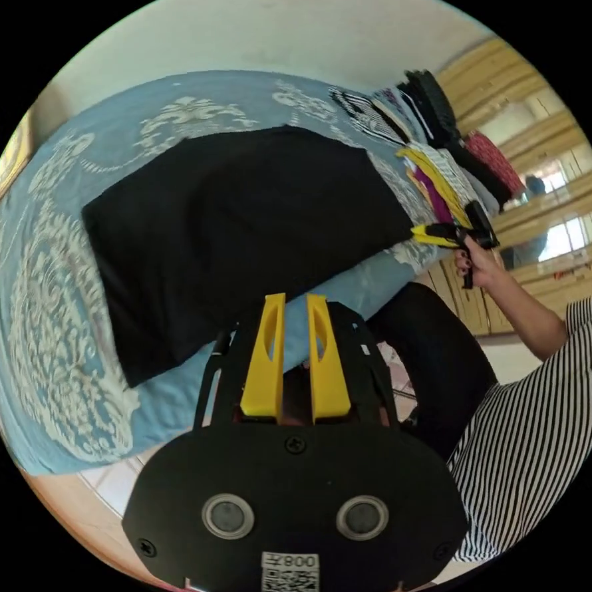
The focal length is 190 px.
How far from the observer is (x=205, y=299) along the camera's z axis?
206 mm

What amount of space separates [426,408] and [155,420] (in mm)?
471

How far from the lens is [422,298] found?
342 mm

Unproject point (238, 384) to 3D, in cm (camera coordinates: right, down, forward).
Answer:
(-2.3, 3.5, 6.7)

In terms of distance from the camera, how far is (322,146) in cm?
35.6

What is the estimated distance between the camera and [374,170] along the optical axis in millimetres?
385

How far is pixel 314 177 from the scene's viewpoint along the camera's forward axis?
1.064 feet

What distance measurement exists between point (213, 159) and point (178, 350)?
28.0 cm

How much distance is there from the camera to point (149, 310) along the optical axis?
0.178 metres

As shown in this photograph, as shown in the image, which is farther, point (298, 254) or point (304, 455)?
point (298, 254)

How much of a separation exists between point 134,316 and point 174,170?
0.215 meters

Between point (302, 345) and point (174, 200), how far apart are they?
26.8 cm

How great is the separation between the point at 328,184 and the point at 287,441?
1.293 ft

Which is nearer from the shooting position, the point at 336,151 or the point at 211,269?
the point at 211,269

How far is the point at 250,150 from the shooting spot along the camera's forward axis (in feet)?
0.865

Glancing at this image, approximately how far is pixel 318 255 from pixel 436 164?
2.028 feet

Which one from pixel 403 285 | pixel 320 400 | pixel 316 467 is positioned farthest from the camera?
pixel 403 285

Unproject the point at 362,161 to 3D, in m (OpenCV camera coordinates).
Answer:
(0.166, -0.338, 0.383)

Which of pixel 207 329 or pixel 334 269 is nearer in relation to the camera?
pixel 207 329

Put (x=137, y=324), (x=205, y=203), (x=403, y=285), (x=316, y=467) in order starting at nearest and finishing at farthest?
(x=316, y=467) → (x=137, y=324) → (x=205, y=203) → (x=403, y=285)

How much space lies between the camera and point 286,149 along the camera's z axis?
12.39 inches

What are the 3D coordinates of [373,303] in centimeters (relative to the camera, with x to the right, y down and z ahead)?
(13.4, 1.2, 30.6)

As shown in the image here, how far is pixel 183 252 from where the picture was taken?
0.204 metres
